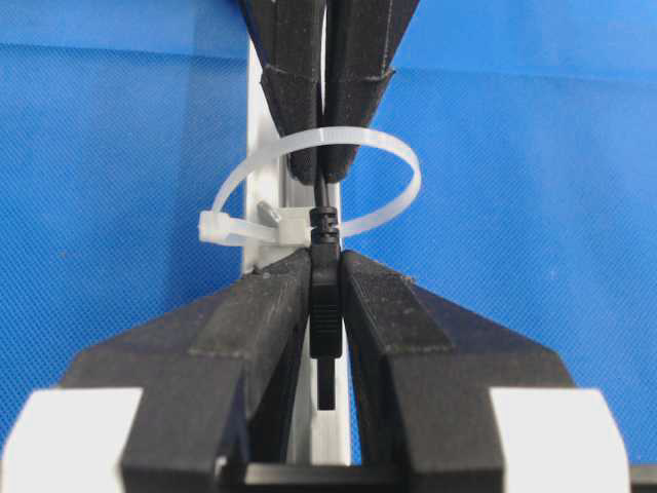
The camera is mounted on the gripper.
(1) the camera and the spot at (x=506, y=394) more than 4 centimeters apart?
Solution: yes
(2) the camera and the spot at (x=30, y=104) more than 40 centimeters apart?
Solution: no
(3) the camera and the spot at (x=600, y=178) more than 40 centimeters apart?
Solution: no
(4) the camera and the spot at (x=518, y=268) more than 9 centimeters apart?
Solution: yes
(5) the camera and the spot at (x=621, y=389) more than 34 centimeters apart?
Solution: no
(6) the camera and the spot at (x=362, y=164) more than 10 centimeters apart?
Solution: yes
